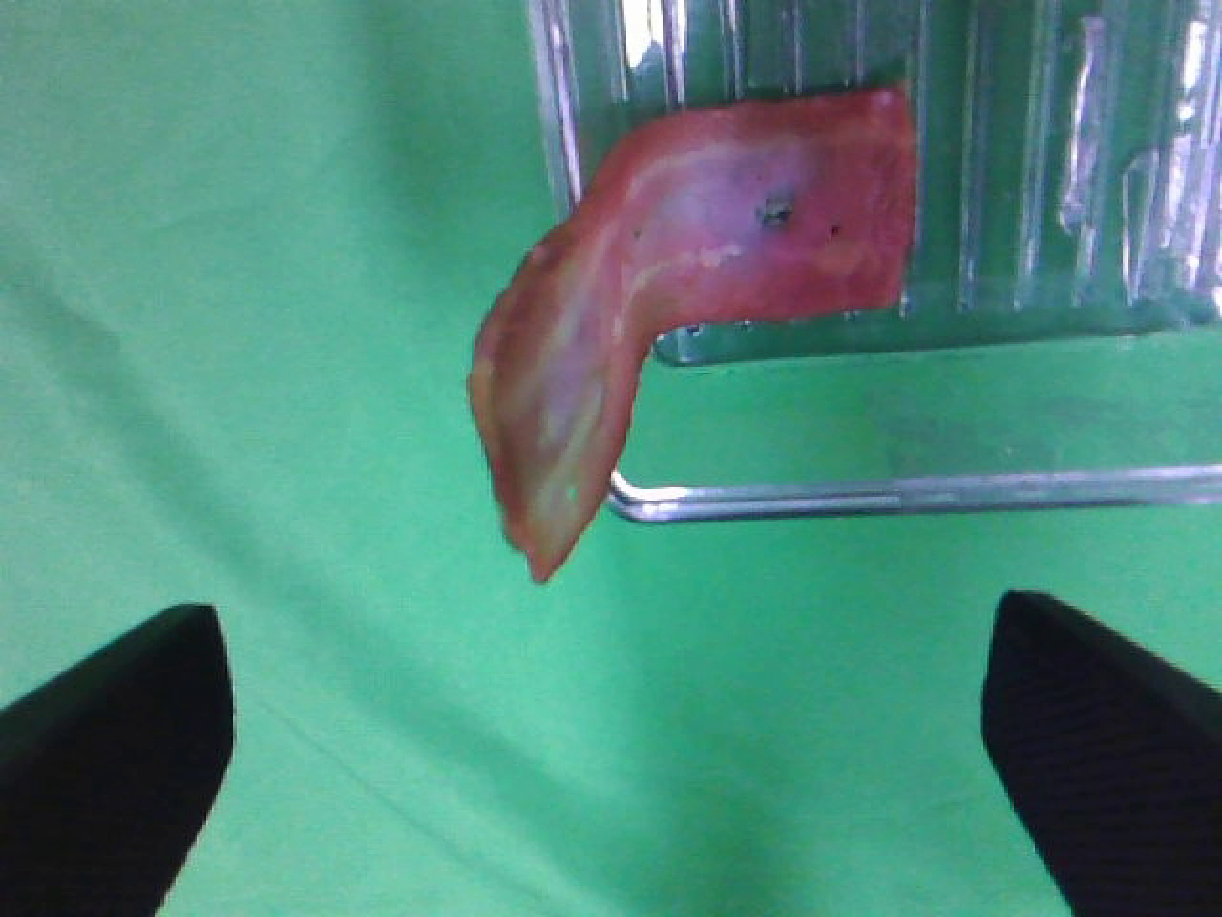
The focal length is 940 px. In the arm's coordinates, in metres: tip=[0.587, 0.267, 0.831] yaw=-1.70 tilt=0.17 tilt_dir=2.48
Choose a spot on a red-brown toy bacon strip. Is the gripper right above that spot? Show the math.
Red-brown toy bacon strip: at (749, 209)
Spot straight below the gripper: (626, 471)
Error right in the image ≈ 0.021 m
Error up in the image ≈ 0.034 m
Image right, in the arm's axes = (cos(yaw), sin(yaw)) = (cos(-1.70), sin(-1.70)) = (-0.129, -0.992)
Image up, in the arm's axes = (-sin(yaw), cos(yaw)) = (0.992, -0.129)
Move = error right · image right + error up · image up = 0.021 · (-0.129, -0.992) + 0.034 · (0.992, -0.129) = (0.031, -0.025) m
Target = tip + move = (0.587, 0.267) + (0.031, -0.025) = (0.618, 0.242) m
Distance to move = √(0.031² + (-0.025)²) = 0.040 m
Lined up (within 0.02 m)? 0.040 ≥ 0.02, so no
